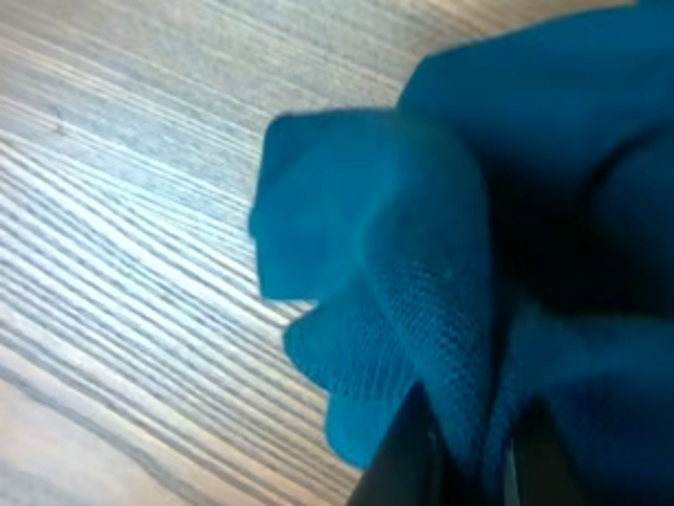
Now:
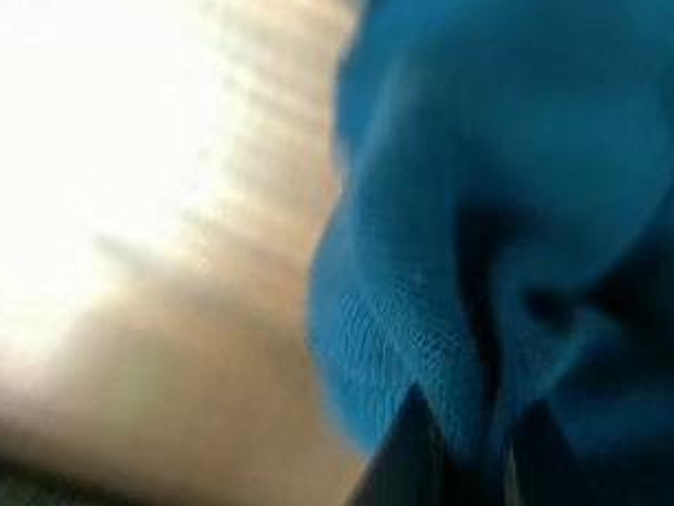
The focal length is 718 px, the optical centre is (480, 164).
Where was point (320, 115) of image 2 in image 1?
hidden
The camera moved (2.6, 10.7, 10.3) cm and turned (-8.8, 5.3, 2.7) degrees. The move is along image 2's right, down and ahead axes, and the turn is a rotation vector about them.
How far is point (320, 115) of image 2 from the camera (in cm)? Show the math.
Match in image 1: hidden, so can't triangulate
Depth ≈ 21.1 cm
